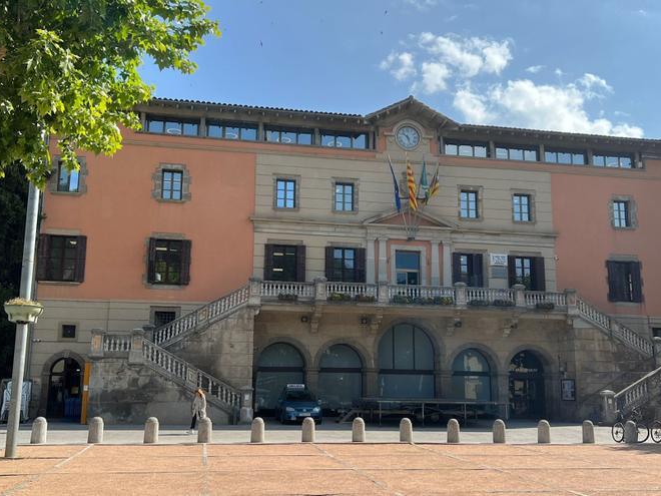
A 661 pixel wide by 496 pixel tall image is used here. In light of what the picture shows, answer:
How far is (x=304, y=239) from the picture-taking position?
30.7m

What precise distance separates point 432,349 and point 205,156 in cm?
1324

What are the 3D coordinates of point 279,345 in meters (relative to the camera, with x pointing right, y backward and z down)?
(-2.18, -29.86, 4.18)

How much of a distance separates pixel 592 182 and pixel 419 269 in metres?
10.0

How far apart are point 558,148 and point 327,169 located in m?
11.6

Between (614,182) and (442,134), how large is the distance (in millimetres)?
9041

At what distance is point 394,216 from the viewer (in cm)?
3165

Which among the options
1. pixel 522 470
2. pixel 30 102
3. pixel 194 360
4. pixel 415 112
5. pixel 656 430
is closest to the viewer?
pixel 30 102

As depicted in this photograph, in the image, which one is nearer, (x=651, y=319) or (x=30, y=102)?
(x=30, y=102)

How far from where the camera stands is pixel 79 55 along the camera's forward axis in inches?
418

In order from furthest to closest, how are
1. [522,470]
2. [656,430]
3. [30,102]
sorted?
[656,430]
[522,470]
[30,102]

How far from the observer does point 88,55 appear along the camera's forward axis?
1068 centimetres

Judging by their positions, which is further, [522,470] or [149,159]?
[149,159]

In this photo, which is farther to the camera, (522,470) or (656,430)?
(656,430)

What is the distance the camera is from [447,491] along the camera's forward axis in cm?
1177

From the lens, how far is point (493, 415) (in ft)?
95.3

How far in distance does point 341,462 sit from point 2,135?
9537 millimetres

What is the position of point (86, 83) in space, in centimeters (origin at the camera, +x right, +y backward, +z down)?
(-368, -1044, -248)

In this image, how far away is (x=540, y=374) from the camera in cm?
3205

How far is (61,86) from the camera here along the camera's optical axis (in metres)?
9.74

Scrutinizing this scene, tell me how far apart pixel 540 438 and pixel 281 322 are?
493 inches

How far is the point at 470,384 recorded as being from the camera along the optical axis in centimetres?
3144

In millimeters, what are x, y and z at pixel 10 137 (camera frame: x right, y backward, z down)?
(-5058, -10898, -1741)
